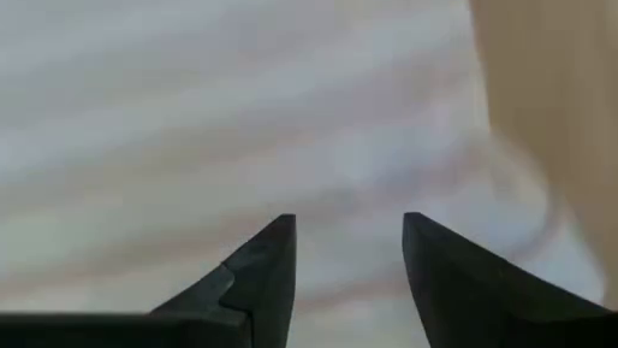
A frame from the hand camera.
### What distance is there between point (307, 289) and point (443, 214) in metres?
0.055 meters.

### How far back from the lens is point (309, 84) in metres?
0.137 meters.

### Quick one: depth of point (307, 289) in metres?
0.141 meters.

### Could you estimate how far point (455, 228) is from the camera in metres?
0.137 meters.

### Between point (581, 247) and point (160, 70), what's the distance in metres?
0.162 meters.

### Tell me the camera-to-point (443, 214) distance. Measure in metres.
0.137 meters.

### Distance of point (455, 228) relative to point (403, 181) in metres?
0.025 meters.

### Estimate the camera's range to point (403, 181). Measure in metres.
0.137 meters.

